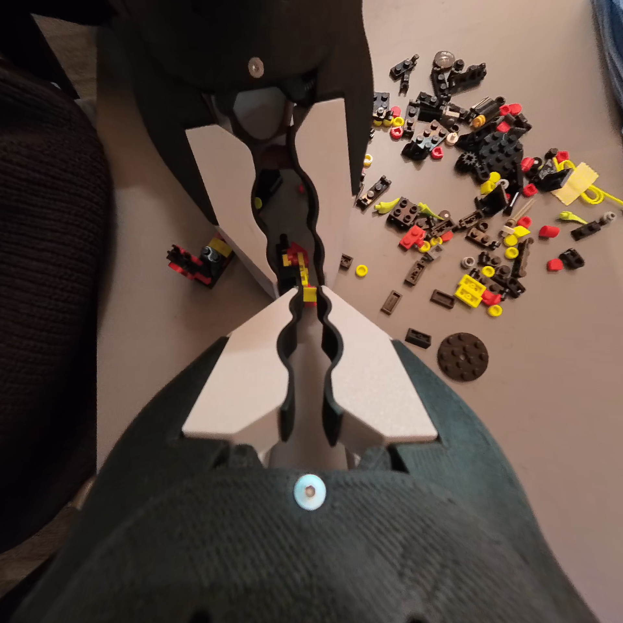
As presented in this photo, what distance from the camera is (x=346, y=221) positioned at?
0.141 m

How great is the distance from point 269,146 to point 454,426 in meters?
0.171

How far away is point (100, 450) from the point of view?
0.566ft

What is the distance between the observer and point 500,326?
0.179 meters

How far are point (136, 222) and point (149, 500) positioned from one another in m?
0.201

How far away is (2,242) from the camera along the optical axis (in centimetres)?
14.6

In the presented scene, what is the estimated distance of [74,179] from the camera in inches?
6.41

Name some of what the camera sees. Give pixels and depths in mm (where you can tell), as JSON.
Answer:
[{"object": "yellow brick", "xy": [309, 292]}, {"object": "assembly", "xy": [293, 262], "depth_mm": 168}]

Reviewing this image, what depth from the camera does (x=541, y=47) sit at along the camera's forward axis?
0.206m

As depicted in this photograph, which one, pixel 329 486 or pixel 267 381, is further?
pixel 267 381

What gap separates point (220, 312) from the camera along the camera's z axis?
0.604 feet

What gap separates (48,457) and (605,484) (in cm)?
36.7

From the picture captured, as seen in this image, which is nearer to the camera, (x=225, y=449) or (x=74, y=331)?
(x=225, y=449)

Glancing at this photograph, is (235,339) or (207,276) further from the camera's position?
(207,276)

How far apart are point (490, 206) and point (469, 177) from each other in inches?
1.11

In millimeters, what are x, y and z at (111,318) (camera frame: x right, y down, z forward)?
(-141, 5, 184)

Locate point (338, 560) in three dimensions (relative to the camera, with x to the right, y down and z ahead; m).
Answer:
(0.004, 0.040, 0.042)

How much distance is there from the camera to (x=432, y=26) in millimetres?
210
